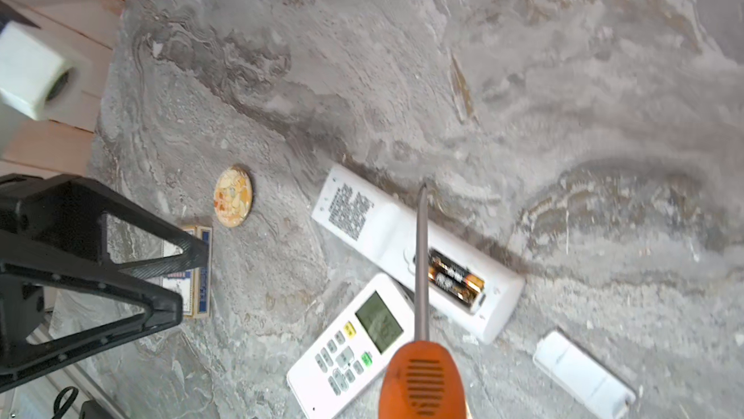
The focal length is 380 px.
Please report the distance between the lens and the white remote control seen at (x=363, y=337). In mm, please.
299 mm or so.
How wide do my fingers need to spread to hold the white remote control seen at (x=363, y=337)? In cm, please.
That'd be about 5.6 cm.
